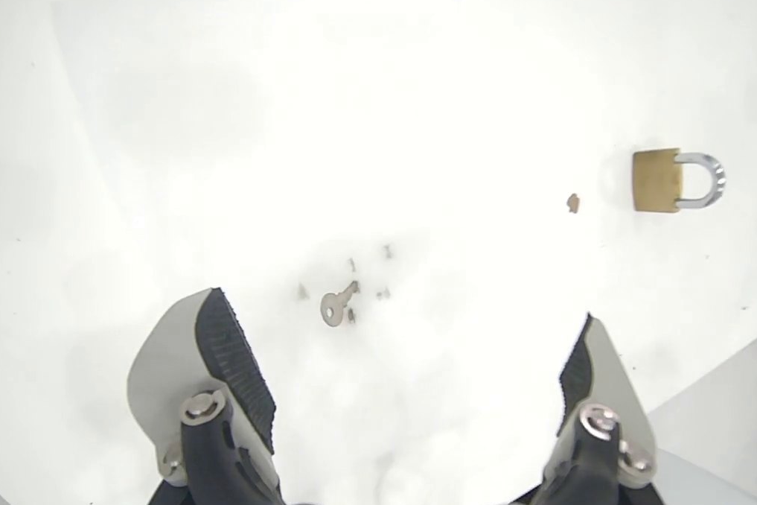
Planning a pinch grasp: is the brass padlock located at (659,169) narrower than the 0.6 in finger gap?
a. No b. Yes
a. No

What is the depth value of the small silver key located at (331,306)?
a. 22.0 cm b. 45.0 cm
a. 22.0 cm

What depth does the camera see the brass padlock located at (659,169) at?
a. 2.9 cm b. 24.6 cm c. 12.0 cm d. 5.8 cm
b. 24.6 cm

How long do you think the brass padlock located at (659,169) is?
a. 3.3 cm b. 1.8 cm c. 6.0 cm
c. 6.0 cm

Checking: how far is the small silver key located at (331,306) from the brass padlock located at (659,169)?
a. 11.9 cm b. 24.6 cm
b. 24.6 cm

